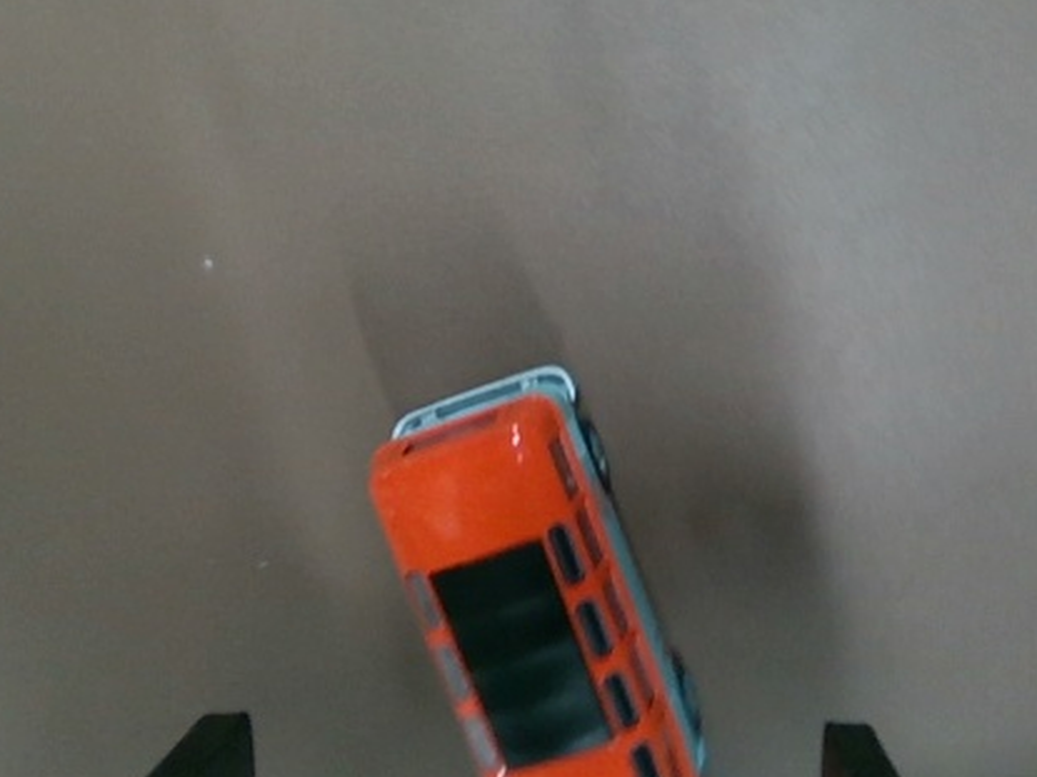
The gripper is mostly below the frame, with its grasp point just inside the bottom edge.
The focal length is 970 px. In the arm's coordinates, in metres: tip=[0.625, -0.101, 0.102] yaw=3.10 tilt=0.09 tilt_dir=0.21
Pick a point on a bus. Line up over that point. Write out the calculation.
Bus: pixel (543, 640)
Where the gripper would land: (578, 636)
Offset right in the picture ≈ -0.008 m
Offset up in the picture ≈ -0.001 m
Picture right, in the arm's axes = (cos(yaw), sin(yaw)) = (cos(3.10), sin(3.10)) = (-0.999, 0.042)
Picture up, in the arm's axes = (-sin(yaw), cos(yaw)) = (-0.042, -0.999)
Move = offset right × picture right + offset up × picture up = -0.008 × (-0.999, 0.042) + (-0.001) × (-0.042, -0.999) = (0.008, 0.001) m
Target = tip + move = (0.625, -0.101) + (0.008, 0.001) = (0.633, -0.100) m
Length of the move = √(0.008² + 0.001²) = 0.008 m
Lined up to begin with (within 0.02 m)? 0.008 < 0.02, so yes
